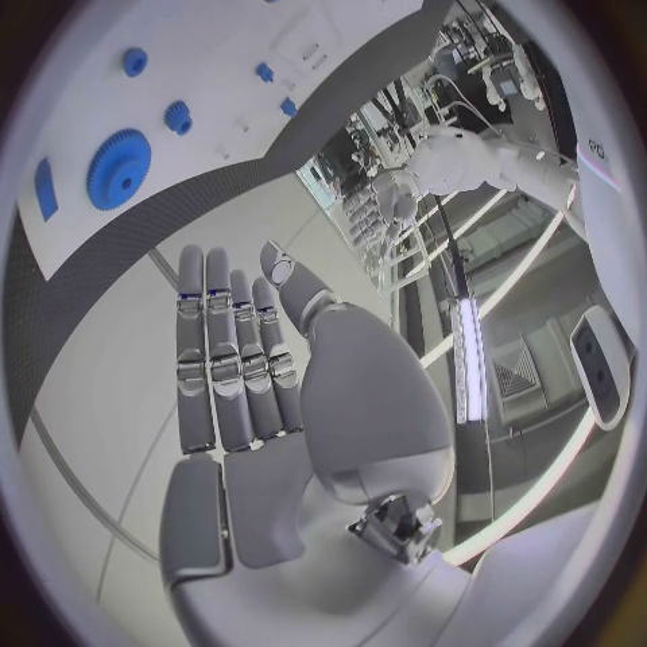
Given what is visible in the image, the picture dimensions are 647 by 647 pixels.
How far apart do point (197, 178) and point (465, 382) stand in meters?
0.813

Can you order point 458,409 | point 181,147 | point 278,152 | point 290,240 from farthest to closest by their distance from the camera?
point 290,240 > point 458,409 > point 278,152 > point 181,147

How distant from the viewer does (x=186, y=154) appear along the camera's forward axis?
0.139 metres

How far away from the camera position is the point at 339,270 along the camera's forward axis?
1355 millimetres

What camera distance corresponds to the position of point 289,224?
111.0cm

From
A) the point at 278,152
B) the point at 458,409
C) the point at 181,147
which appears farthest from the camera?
the point at 458,409

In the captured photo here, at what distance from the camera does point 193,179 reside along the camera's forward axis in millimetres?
192

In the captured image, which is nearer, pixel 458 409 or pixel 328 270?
pixel 458 409

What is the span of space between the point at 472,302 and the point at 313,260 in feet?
3.153

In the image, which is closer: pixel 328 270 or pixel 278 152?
pixel 278 152

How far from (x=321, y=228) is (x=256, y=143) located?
1.068m

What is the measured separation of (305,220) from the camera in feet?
3.860

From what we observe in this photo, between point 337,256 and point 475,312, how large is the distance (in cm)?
99.5

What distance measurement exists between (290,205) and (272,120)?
37.58 inches

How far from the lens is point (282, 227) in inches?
42.70

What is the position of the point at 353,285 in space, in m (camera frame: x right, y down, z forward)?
(0.286, -0.247, 1.448)

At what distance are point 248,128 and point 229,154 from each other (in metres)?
0.043

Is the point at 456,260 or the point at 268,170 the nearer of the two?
the point at 268,170

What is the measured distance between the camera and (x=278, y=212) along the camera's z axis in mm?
1054

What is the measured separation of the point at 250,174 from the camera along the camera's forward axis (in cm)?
33.9

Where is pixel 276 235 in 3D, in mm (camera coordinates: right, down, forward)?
(-256, -436, 1064)

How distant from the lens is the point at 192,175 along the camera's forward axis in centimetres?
17.6

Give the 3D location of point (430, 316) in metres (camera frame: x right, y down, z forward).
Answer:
(1.771, -0.091, 2.571)
